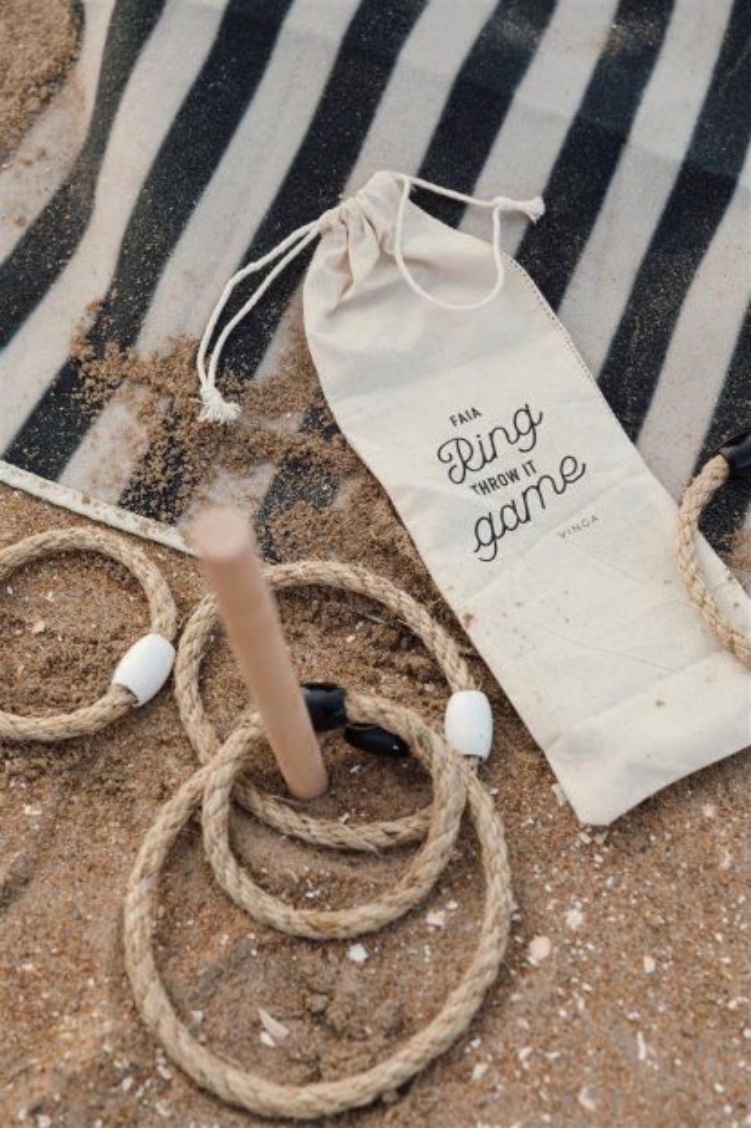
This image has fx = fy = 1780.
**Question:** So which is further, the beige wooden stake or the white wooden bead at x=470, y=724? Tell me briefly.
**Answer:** Looks like the white wooden bead.

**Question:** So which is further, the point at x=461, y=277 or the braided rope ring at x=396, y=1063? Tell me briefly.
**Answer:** Looks like the point at x=461, y=277.

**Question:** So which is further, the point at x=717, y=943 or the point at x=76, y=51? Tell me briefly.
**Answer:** Looks like the point at x=76, y=51.

